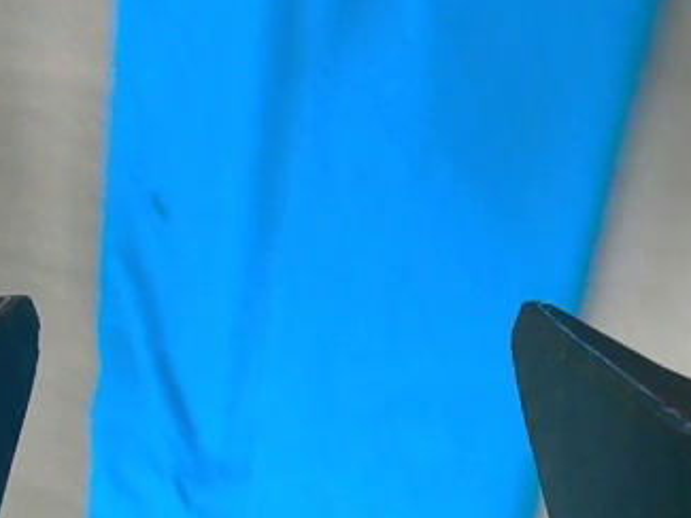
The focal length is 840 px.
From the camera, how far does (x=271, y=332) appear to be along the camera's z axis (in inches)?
13.14

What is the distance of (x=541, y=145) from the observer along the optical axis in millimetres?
262

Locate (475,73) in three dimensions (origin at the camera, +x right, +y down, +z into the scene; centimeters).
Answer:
(4.1, -6.0, 26.7)

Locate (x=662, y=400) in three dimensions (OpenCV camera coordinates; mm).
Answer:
(36, 16, 98)

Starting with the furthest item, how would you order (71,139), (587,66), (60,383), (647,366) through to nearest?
(60,383) > (71,139) > (587,66) > (647,366)

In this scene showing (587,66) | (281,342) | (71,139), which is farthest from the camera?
(71,139)

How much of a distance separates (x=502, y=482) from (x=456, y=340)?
0.052m

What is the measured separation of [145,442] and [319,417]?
0.340 feet

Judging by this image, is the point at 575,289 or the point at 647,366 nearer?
the point at 647,366

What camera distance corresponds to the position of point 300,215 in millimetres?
314

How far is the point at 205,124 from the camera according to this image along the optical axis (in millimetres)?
327

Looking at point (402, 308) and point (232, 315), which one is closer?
point (402, 308)

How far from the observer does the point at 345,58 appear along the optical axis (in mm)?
289

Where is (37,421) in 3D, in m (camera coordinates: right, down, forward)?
(-0.162, 0.086, 0.432)

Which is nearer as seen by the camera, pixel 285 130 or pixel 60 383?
pixel 285 130

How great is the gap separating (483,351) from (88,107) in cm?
20.4

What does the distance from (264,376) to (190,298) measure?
0.047 meters

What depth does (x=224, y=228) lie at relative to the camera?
1.096 feet

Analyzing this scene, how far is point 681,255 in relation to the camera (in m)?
0.255

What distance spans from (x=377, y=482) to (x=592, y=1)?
190mm

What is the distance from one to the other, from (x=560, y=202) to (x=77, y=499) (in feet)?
0.983

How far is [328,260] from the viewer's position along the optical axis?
1.021ft

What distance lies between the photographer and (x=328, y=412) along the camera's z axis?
1.077 ft
